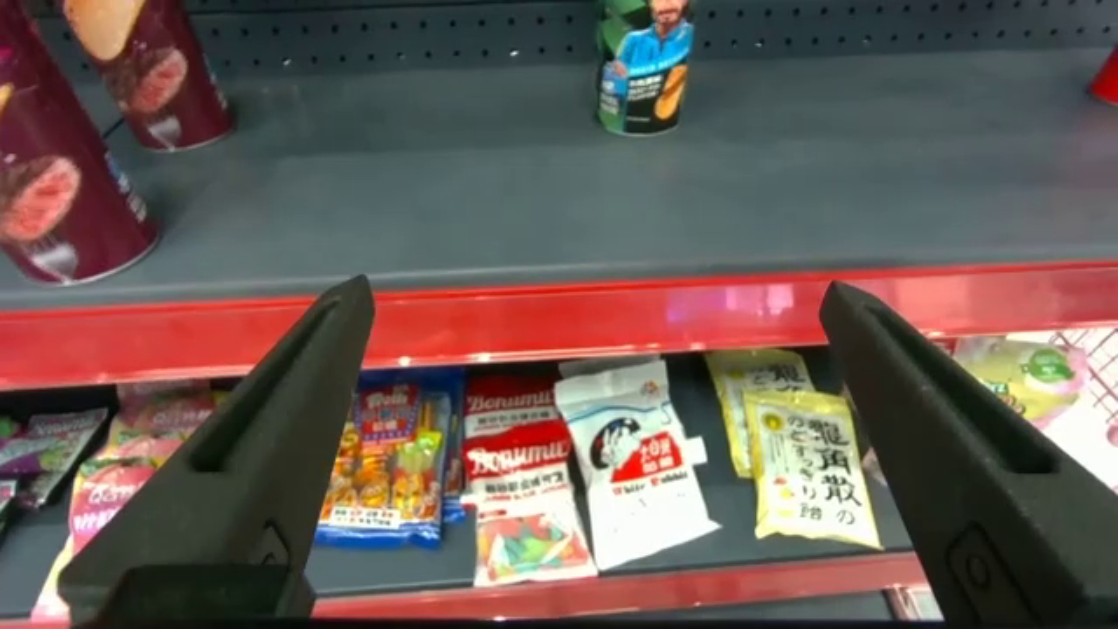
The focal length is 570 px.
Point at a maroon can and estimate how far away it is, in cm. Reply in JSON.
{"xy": [133, 34], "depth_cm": 36.2}
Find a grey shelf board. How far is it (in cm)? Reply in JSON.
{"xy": [425, 177], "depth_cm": 37.7}
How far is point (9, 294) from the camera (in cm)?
29.6
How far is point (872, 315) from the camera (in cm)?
11.7
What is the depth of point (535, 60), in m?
0.517
